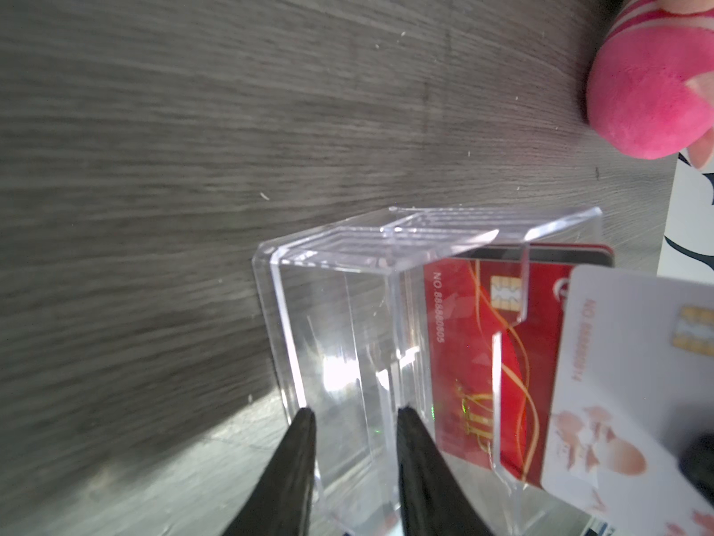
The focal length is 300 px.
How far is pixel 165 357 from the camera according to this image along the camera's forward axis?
0.085m

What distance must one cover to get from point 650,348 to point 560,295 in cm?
2.4

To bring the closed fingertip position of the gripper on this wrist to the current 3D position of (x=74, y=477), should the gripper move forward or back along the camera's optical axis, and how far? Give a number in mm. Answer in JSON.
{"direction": "back", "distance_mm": 18}

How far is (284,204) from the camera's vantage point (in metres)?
0.097

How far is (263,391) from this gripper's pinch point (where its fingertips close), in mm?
32

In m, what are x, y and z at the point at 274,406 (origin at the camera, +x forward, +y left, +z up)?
(0.109, 0.030, -0.046)

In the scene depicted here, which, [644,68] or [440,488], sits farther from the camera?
[644,68]

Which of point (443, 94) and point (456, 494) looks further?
point (443, 94)

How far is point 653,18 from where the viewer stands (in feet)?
0.567

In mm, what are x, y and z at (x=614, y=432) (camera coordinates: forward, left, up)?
(94, -78, -46)

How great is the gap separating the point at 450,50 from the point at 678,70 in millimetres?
143

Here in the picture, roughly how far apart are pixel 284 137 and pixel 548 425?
12.6cm

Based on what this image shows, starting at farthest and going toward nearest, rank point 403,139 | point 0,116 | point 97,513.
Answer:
point 403,139 → point 97,513 → point 0,116

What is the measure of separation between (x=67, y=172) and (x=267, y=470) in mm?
78

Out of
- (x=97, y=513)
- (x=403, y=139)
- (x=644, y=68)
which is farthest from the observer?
(x=644, y=68)

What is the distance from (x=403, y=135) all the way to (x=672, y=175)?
54.3cm

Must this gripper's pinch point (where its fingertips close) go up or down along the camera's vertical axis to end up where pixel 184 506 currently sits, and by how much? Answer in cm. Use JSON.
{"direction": "down", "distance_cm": 2.3}

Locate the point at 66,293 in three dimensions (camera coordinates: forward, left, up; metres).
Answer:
(0.070, 0.069, -0.006)

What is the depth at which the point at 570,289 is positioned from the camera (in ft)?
0.295

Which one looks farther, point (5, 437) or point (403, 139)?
point (403, 139)

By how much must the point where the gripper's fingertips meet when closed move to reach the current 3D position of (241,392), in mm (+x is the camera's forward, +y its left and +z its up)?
(5, 36, 9)

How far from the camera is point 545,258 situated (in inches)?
3.61

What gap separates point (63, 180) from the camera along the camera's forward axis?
65mm

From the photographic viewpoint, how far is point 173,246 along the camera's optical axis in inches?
3.19

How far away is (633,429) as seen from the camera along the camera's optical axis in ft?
0.298

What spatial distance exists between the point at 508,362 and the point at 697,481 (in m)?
0.051

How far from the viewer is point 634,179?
1.055ft
